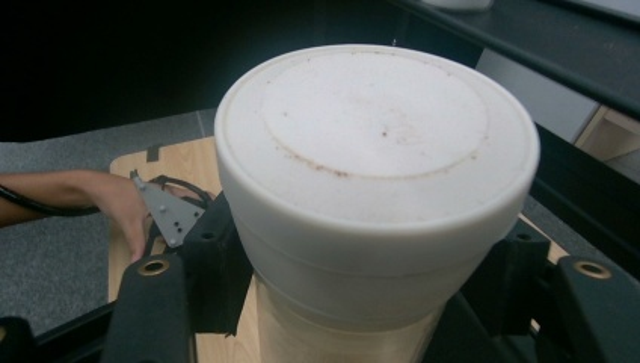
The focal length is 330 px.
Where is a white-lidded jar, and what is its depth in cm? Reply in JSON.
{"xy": [376, 142], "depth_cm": 5.9}
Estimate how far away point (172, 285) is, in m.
0.062
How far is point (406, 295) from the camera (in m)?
0.058
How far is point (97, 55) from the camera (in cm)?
112.8
